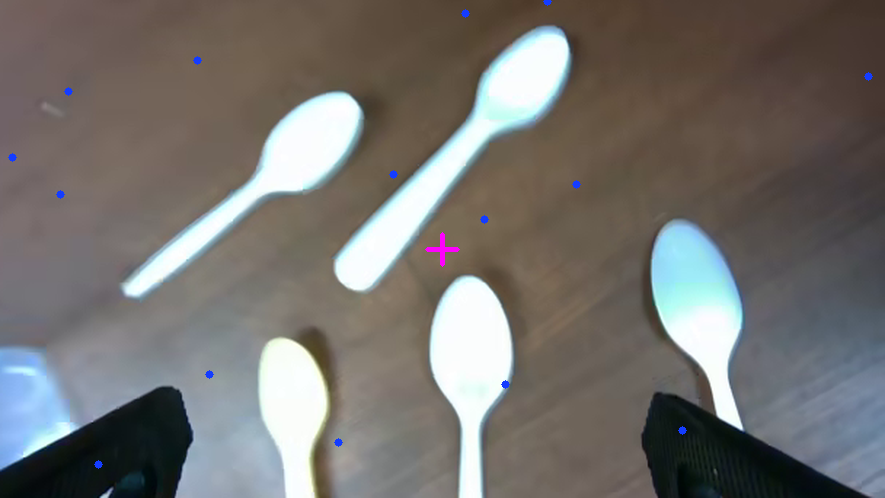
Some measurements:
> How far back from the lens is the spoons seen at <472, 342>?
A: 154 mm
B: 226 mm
B
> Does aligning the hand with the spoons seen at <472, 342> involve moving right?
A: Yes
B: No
A
